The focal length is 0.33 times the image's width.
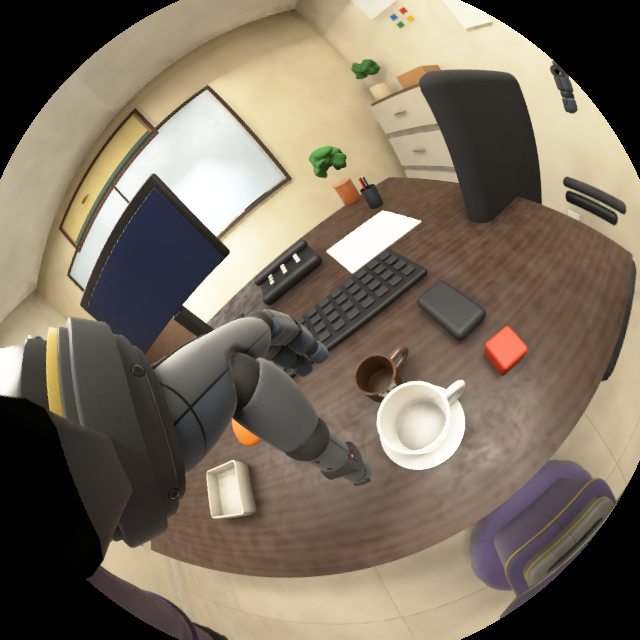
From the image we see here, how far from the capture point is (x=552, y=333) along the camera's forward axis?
0.629 ft

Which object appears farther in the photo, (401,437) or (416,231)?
(416,231)

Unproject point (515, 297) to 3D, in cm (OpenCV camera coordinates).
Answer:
(36.1, -4.2, 26.8)

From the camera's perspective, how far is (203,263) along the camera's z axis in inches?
22.35

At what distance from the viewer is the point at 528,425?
160 mm

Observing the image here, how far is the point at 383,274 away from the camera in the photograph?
0.469m

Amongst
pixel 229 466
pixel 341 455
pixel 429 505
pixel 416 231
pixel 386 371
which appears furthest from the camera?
pixel 416 231

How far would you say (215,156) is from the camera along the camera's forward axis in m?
1.267

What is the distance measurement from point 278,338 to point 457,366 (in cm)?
29.8

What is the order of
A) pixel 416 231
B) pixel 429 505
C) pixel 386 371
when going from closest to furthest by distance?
pixel 429 505
pixel 386 371
pixel 416 231

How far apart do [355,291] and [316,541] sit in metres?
0.528

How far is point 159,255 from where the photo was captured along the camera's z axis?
1.630 ft

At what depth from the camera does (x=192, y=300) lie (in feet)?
6.411

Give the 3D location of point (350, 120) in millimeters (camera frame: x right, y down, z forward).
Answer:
(297, -1942, 1380)

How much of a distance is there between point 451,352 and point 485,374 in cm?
7.2

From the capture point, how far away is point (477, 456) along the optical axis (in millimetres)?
187

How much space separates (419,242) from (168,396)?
0.601 meters

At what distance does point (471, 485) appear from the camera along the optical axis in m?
0.166

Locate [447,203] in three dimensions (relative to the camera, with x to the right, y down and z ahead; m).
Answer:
(0.420, -0.384, 0.531)

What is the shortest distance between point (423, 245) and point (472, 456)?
0.489m

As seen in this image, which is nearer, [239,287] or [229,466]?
[229,466]

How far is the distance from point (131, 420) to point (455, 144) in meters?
0.590

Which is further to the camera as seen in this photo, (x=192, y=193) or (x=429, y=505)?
(x=192, y=193)
